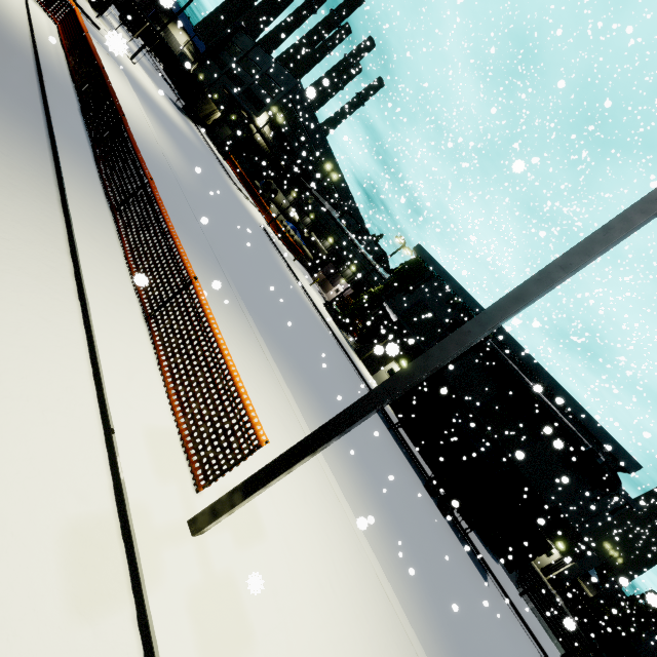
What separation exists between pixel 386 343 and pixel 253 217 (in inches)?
711

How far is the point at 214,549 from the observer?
12.0 feet

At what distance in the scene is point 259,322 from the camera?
1162 centimetres

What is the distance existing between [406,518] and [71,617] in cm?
1122

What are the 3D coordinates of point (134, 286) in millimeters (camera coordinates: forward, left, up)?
(5750, 3387, 728)

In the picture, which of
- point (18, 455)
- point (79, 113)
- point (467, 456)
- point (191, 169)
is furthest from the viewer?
point (191, 169)

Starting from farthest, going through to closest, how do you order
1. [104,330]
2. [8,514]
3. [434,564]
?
[434,564] → [104,330] → [8,514]

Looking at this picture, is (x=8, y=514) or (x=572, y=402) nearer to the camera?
(x=8, y=514)

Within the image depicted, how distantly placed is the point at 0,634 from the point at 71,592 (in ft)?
1.45

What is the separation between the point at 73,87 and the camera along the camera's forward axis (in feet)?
32.4

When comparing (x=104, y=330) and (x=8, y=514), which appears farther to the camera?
(x=104, y=330)

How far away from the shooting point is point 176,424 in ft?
14.4

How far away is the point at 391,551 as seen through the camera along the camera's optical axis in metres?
8.62

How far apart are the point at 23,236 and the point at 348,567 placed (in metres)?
7.21

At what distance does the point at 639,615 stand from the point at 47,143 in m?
117

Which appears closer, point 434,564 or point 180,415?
point 180,415

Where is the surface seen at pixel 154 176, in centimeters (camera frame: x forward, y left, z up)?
(1123, 595, 521)

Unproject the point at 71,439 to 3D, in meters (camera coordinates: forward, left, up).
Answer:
(3.25, 2.54, -1.10)

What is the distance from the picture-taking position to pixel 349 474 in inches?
378

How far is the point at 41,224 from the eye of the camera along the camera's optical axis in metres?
4.94

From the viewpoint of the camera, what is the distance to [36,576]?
2404 mm

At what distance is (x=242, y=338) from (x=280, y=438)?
2.97 meters

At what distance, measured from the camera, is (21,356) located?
11.0ft
